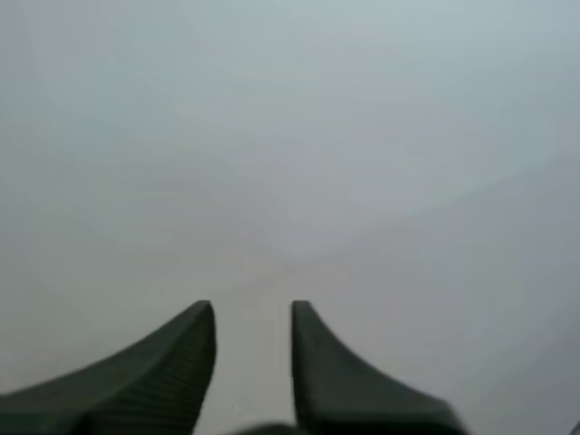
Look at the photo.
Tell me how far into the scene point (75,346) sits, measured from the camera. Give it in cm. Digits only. 35.4
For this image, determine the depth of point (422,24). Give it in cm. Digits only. 25.0
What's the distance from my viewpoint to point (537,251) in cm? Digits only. 31.9
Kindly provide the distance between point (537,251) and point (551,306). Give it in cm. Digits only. 6.7
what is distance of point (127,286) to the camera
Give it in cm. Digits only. 32.9
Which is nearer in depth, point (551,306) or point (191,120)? point (191,120)
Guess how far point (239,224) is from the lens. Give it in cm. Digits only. 30.6
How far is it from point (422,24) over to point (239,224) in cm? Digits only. 20.8
